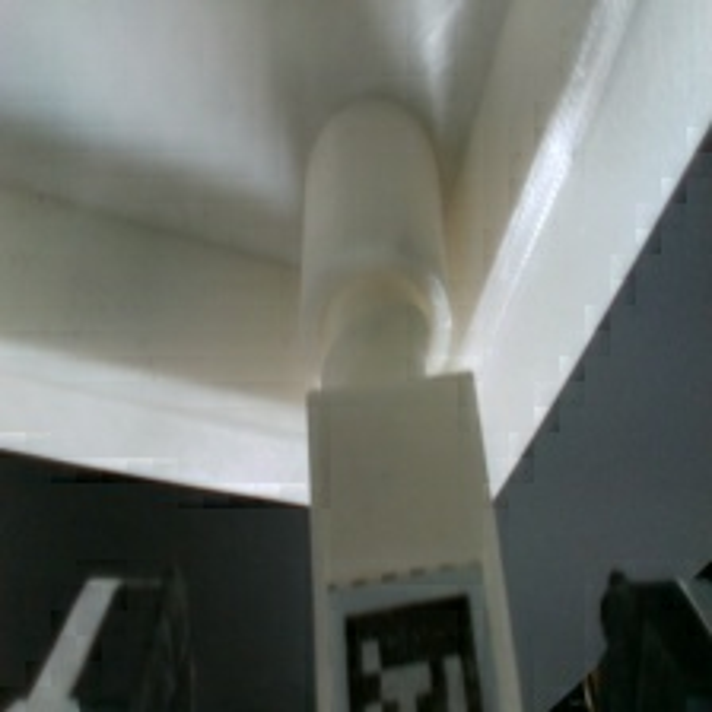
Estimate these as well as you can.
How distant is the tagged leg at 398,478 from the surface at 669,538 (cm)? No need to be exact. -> roughly 19 centimeters
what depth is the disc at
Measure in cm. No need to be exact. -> not visible
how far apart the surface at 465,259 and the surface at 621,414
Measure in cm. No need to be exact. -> roughly 10 centimeters
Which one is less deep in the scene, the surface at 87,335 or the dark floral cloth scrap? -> no dark floral cloth scrap in view
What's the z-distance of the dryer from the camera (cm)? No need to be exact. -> can't see any dryer
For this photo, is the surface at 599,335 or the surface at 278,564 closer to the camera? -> the surface at 599,335
